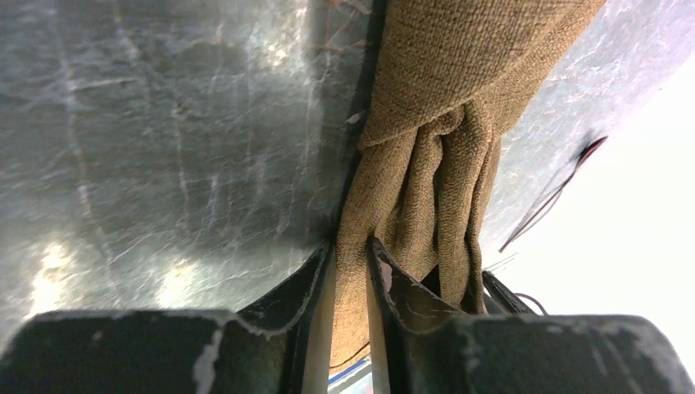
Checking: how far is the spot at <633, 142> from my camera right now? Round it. Roughly 66 centimeters.
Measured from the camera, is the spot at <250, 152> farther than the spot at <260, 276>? No.
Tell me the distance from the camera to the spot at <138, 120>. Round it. Roughly 7 centimeters.
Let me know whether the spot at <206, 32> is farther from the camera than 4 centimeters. Yes.
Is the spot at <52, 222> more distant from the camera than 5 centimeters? Yes.
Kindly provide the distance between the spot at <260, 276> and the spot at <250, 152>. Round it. Roughly 6 centimeters.
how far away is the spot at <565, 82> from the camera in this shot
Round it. Roughly 23 centimeters.
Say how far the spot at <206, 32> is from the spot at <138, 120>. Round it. Roughly 2 centimeters.
